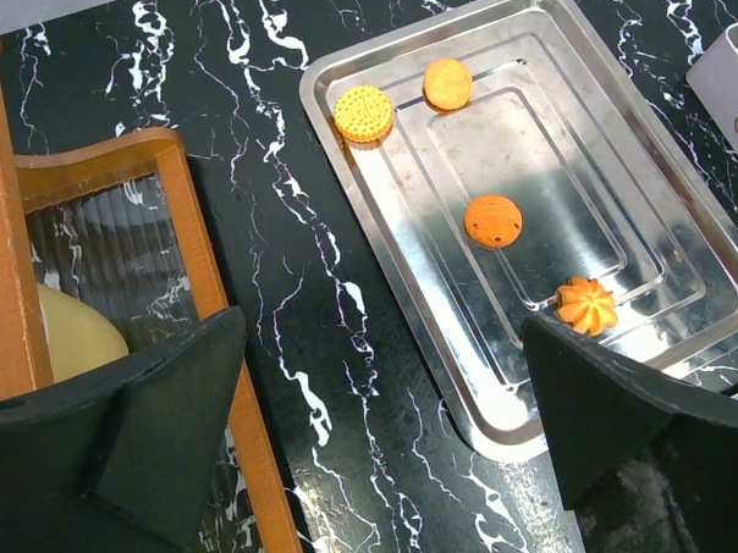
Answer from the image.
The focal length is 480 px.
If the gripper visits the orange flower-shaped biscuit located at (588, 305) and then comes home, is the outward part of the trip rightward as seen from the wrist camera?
yes

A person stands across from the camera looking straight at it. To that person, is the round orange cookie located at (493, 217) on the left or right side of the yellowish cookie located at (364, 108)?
left

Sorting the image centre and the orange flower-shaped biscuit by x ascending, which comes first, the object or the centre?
the centre

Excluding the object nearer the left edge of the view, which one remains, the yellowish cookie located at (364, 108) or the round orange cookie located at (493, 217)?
the round orange cookie

